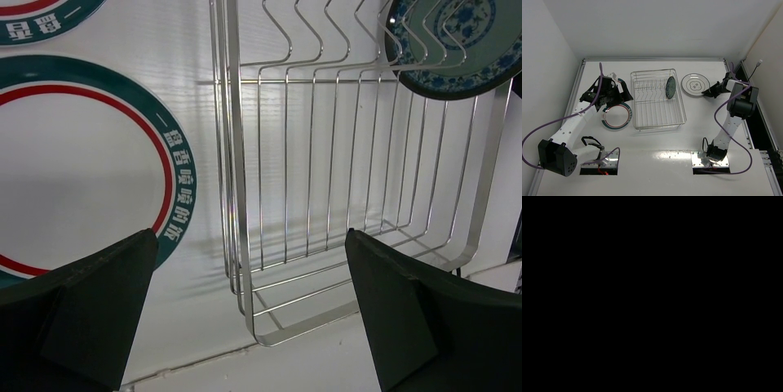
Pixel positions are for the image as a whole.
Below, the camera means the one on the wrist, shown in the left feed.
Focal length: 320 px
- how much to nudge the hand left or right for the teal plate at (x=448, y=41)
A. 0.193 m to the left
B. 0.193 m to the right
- B. 0.193 m to the right
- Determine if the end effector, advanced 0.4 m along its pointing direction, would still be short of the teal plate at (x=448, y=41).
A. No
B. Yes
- A. No
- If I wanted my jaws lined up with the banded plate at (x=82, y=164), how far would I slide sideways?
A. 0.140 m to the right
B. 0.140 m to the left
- B. 0.140 m to the left
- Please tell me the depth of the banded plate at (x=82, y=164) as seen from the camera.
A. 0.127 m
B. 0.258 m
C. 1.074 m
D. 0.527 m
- B. 0.258 m
